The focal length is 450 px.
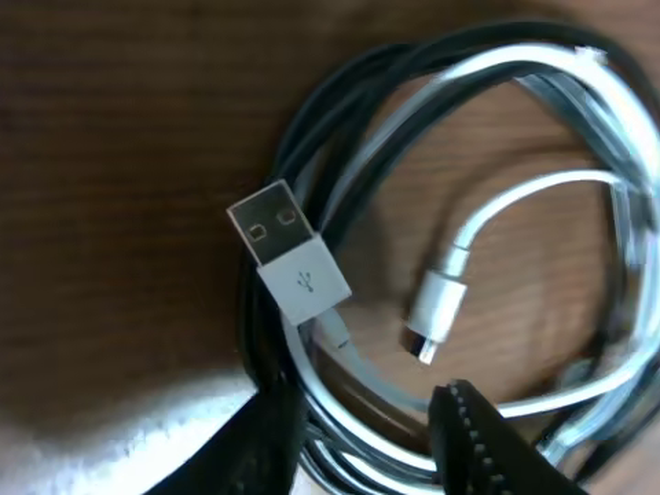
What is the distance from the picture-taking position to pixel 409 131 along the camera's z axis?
103 millimetres

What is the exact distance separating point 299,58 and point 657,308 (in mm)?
150

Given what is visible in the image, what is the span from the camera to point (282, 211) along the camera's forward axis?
0.093 meters

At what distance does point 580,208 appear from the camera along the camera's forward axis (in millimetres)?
137

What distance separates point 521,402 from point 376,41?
4.65 inches

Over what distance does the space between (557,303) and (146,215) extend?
125 millimetres

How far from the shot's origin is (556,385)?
15.1cm

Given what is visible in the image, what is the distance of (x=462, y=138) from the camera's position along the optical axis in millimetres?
115

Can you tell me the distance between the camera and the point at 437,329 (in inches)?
4.73

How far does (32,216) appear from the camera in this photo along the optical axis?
0.085 m

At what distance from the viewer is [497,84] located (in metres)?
0.110

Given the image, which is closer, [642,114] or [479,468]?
[479,468]

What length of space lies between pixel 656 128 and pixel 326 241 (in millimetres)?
115

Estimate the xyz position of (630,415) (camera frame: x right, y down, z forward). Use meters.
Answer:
(0.119, 0.067, 0.166)

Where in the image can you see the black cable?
(337, 124)

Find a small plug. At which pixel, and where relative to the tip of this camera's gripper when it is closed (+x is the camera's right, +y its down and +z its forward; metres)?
(437, 303), offset (0.022, -0.019, 0.024)

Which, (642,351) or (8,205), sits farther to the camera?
(642,351)

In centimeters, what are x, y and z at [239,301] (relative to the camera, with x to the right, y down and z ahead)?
(-2.0, 1.2, 10.1)

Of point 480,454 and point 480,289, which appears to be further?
point 480,289
